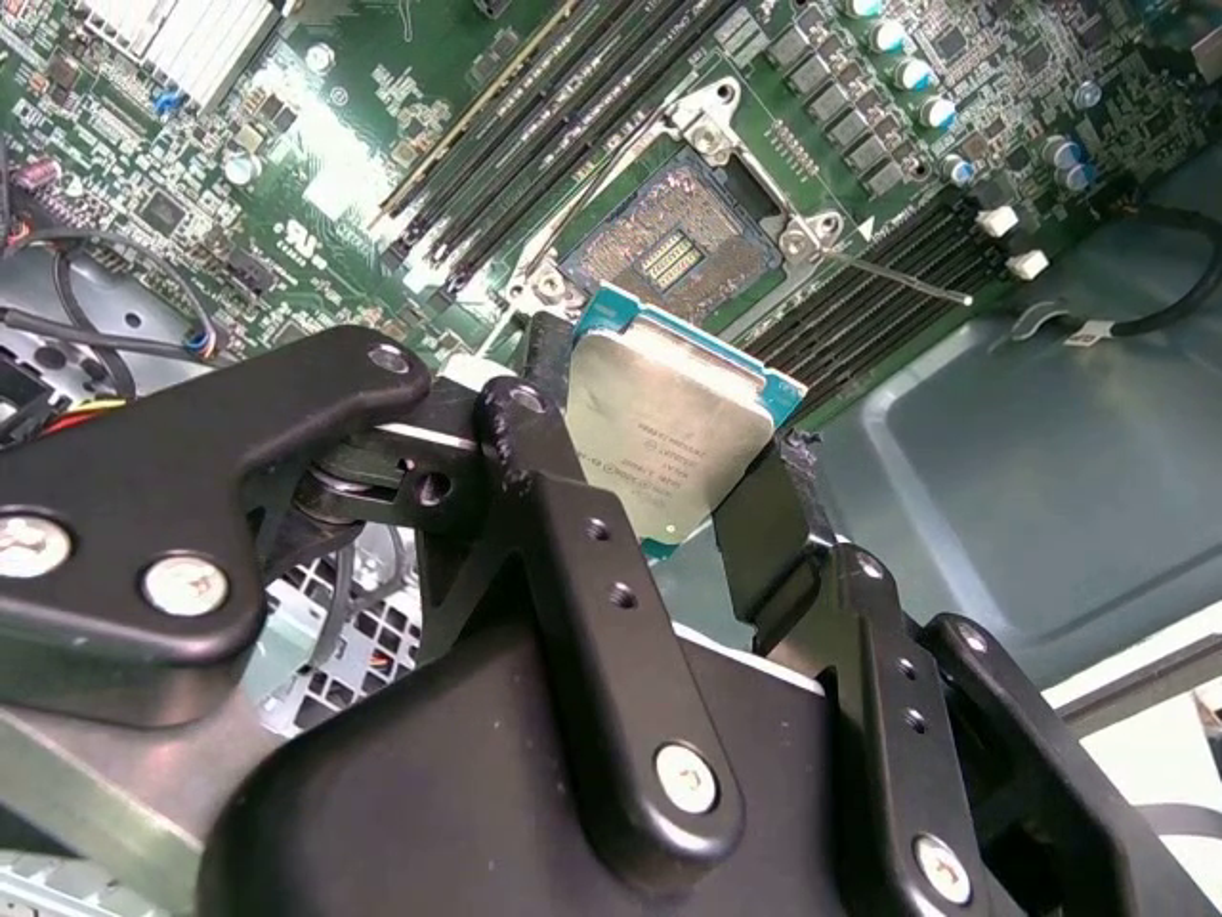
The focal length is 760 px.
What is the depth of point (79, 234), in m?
0.249
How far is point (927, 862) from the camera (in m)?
0.066
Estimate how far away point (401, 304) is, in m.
0.272
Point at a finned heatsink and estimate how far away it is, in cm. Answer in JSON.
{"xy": [197, 42], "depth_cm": 21.9}
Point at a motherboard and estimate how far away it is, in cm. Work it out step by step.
Location: (821, 180)
Edges: (42, 212), (1102, 212)
Size in pixels = 1102 - 42 = 1060 px
Actual size: about 35.6 cm
Depth = focal length * actual size / size in pixels = 760 * 35.6 / 1060 = 25.5 cm
